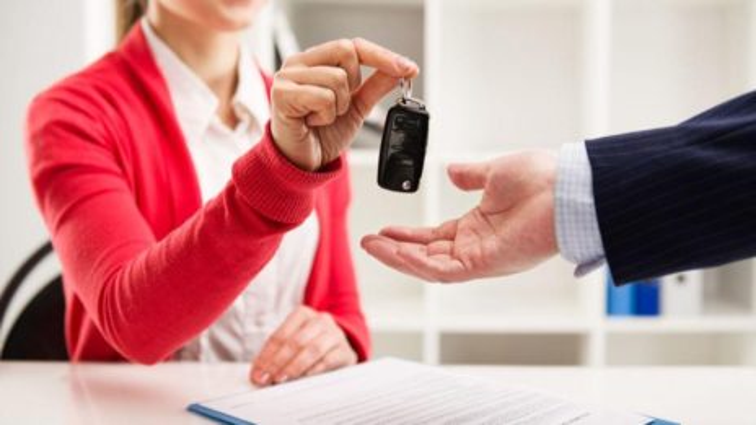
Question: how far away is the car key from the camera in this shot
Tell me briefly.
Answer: 99.2 cm or so.

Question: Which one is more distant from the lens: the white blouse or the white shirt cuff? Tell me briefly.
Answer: It's the white blouse.

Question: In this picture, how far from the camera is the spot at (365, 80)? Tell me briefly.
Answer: About 99.1 cm from the camera.

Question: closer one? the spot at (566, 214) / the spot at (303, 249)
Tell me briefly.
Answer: Pretty sure it's the spot at (566, 214).

